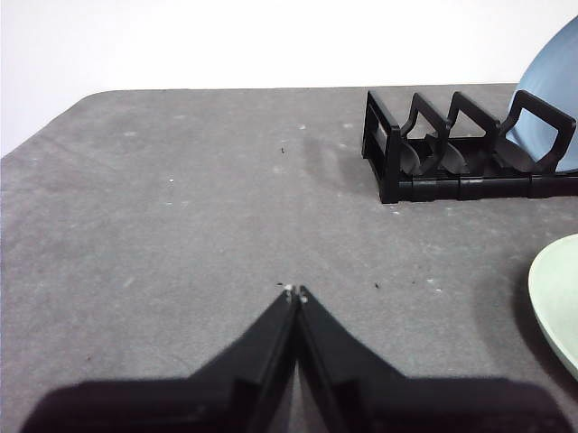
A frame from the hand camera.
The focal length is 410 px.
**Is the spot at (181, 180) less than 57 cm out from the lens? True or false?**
true

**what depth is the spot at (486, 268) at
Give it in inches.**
12.7

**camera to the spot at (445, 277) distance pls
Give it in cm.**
31.4

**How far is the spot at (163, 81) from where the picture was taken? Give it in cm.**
74.4

